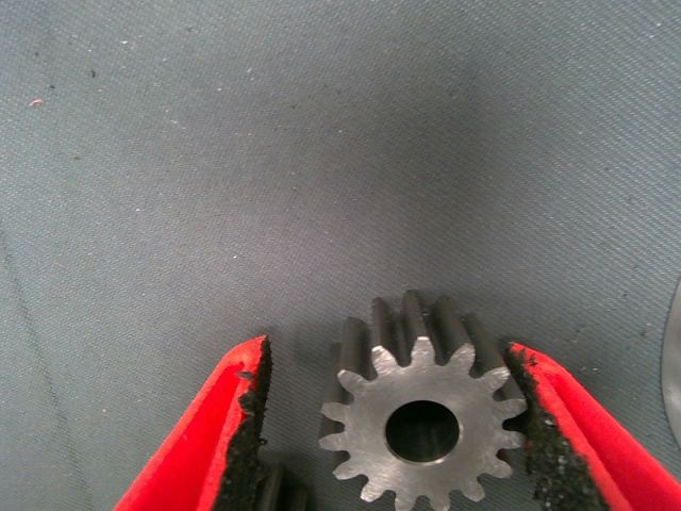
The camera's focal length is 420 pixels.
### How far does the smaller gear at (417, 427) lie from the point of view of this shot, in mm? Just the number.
85

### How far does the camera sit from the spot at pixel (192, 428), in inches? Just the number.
2.6

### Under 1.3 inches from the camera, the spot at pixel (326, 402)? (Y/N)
N

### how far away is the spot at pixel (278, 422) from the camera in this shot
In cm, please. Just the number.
11.4

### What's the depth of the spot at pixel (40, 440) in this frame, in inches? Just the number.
4.8

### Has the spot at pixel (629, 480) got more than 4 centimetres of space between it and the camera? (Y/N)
Y

